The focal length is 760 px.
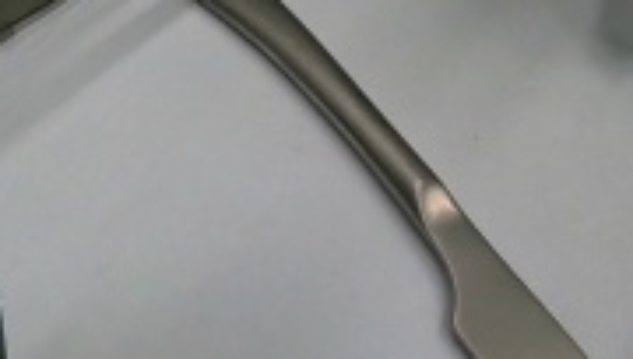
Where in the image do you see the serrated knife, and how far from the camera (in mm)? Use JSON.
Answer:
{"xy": [518, 322], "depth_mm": 162}

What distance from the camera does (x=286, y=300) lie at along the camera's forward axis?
163 millimetres

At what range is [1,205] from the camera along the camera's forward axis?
0.575 ft

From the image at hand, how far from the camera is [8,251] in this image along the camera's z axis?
0.545 ft

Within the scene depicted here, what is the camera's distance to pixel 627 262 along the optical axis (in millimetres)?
179

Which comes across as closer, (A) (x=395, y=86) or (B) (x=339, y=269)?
(B) (x=339, y=269)

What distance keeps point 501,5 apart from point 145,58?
11.5cm

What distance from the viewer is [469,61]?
23.0cm

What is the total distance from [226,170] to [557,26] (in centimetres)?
12.3

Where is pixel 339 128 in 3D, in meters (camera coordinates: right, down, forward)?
(0.006, -0.013, 0.201)

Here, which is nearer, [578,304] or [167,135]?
[578,304]

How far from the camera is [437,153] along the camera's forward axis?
0.201 metres

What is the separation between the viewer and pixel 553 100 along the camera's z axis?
0.722ft

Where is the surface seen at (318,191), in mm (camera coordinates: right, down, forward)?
(0, 3, 187)

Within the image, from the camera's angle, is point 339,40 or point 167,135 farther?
point 339,40

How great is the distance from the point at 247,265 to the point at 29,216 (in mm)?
52

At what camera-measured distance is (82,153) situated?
190mm

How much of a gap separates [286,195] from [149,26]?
0.077 meters
